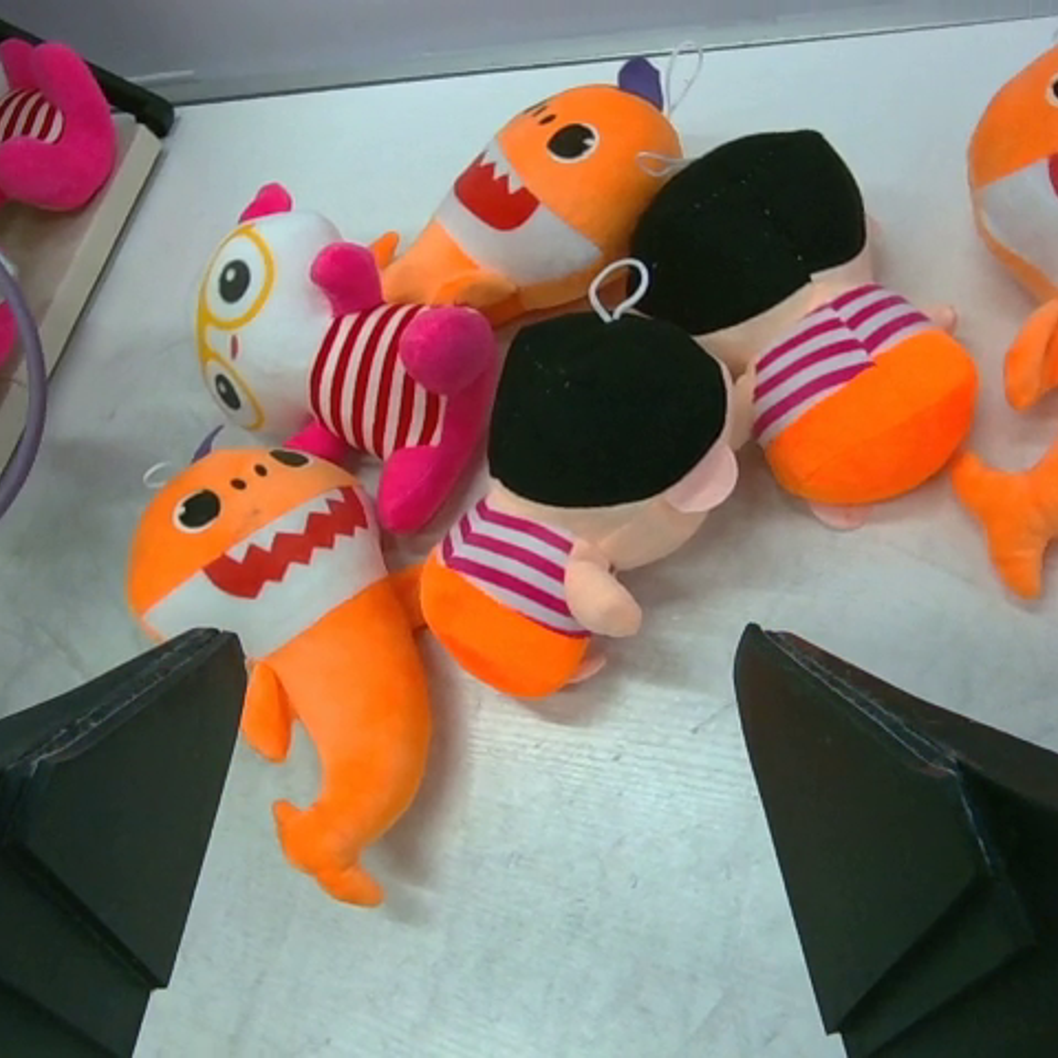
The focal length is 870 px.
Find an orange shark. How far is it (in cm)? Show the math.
Location: (256, 545)
Edges: (195, 463), (408, 803)
Span in the image = sqrt((408 - 195)^2 + (803 - 463)^2) = 401 px
Actual span ≈ 18.8 cm
Distance = focal length * actual span / span in the image = 870 * 18.8 / 401 = 40.8 cm
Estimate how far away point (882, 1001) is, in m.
0.095
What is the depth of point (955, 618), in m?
0.356
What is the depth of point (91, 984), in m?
0.097
